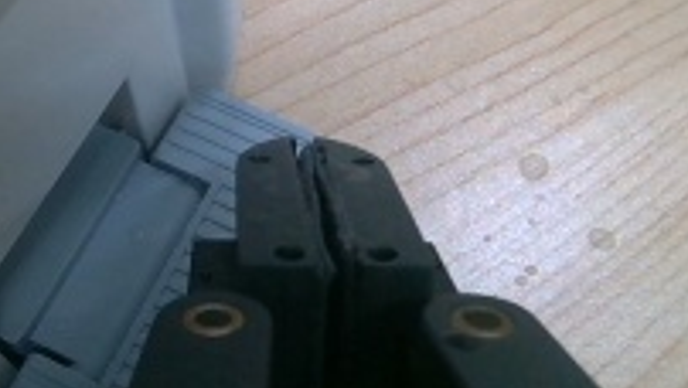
(1) What's the depth to the grey pedal at [103, 267] in m?
Solution: 0.095 m
(2) How far from the camera would you say point [621, 382] is in m?
Solution: 0.124 m
(3) how far is point [536, 192] from the grey pedal at [103, 267] in real life
(in m)
Solution: 0.080 m
(4) What's the range from the camera to point [526, 66] in m?
Solution: 0.153 m
(5) How far away does point [90, 83] sit from the point where this was shot in m?
Solution: 0.092 m
(6) Now determine: point [536, 192] or point [417, 273], which is farther from the camera?
Solution: Point [536, 192]
(7) Does point [567, 83] sit beyond the 0.06 m mark from the camera?
Solution: Yep
